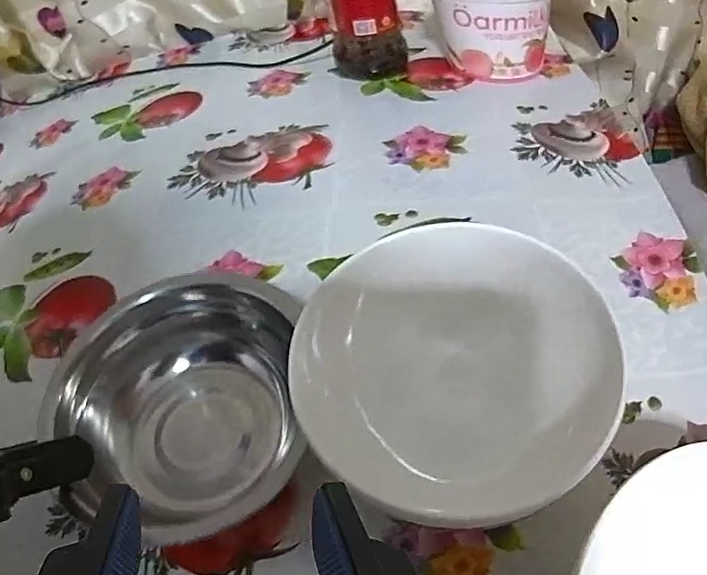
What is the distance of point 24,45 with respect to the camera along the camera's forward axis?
0.524 m

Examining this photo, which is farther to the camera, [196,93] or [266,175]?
[196,93]

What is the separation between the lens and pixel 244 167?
1.268ft

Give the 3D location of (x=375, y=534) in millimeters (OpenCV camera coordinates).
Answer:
(12, 96, 203)

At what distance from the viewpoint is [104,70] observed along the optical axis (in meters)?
0.589

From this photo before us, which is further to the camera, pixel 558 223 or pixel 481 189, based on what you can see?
pixel 481 189

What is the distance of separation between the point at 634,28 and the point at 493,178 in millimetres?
360

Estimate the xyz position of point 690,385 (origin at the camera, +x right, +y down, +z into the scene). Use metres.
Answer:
(0.165, 0.039, 0.226)

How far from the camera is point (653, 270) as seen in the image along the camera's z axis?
0.275m

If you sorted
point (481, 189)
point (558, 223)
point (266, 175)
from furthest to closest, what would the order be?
point (266, 175) → point (481, 189) → point (558, 223)

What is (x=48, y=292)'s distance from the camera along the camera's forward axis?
0.326 meters

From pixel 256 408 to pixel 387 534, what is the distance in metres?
0.079

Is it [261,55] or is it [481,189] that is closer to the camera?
[481,189]

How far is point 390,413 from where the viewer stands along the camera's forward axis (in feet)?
0.603

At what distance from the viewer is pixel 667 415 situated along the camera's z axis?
0.720 feet

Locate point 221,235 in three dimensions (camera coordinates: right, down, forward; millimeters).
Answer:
(-81, -33, 337)

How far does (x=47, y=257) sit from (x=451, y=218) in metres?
0.277

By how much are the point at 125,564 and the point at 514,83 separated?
1.460 ft

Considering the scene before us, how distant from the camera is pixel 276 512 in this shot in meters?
0.213

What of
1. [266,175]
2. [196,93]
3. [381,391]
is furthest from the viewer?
[196,93]

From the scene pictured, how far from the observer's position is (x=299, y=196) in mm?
352

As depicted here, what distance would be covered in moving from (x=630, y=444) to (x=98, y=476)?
233 mm

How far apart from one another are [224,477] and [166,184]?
0.807 ft
